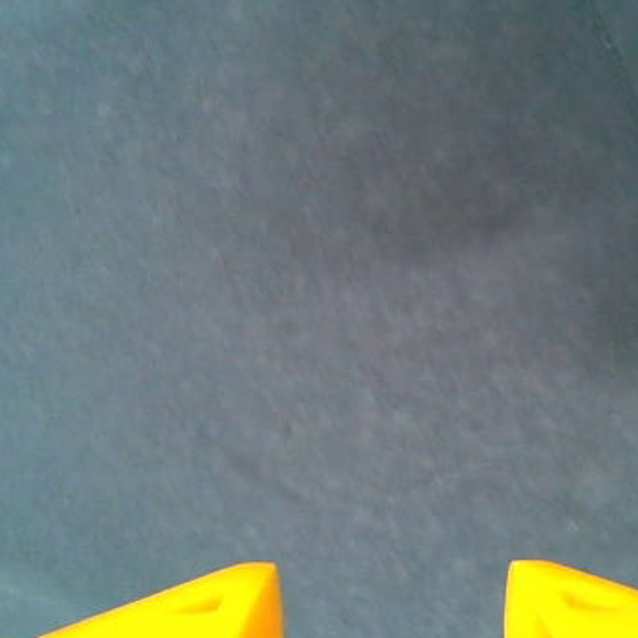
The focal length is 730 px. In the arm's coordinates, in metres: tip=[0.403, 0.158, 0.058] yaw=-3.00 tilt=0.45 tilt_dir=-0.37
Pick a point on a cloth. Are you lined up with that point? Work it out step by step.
Cloth: at (351, 249)
Spot straight below the gripper: (484, 461)
Offset right in the image: about -0.025 m
Offset up in the image: about 0.038 m
Image right, in the arm's axes = (cos(yaw), sin(yaw)) = (cos(-3.00), sin(-3.00)) = (-0.990, -0.141)
Image up, in the arm's axes = (-sin(yaw), cos(yaw)) = (0.141, -0.990)
Move = offset right * image right + offset up * image up = -0.025 * (-0.990, -0.141) + 0.038 * (0.141, -0.990) = (0.030, -0.034) m
New position = tip + move = (0.403, 0.158) + (0.030, -0.034) = (0.433, 0.124) m
Length of the move = sqrt(0.030^2 + (-0.034)^2) = 0.045 m
Lined up (within 0.02 m)? 0.045 >= 0.02, so no
